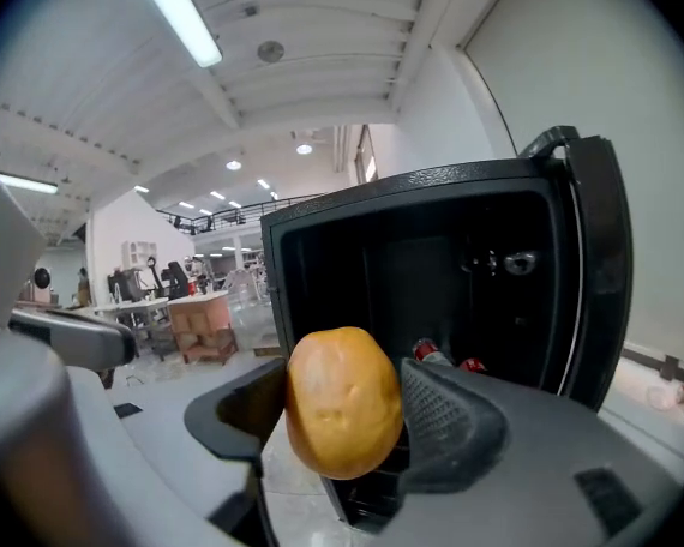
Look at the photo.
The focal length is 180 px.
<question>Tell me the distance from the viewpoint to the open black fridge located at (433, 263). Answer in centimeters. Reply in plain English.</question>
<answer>The estimated depth of the open black fridge located at (433, 263) from the camera is 43.4 cm.</answer>
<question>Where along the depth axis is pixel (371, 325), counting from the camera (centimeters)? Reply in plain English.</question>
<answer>The estimated depth of pixel (371, 325) from the camera is 53.4 cm.</answer>
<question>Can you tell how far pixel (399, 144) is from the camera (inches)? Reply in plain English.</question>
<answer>Looking through the camera, pixel (399, 144) is about 82.2 in away.</answer>
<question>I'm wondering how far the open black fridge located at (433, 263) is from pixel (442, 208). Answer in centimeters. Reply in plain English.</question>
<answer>The distance from pixel (442, 208) to the open black fridge located at (433, 263) is 27.9 cm.</answer>
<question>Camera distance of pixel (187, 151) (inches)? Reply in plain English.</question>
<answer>In this image, the depth of pixel (187, 151) is roughly 68.3 in.</answer>
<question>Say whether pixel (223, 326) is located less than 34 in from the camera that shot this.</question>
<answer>Nope.</answer>
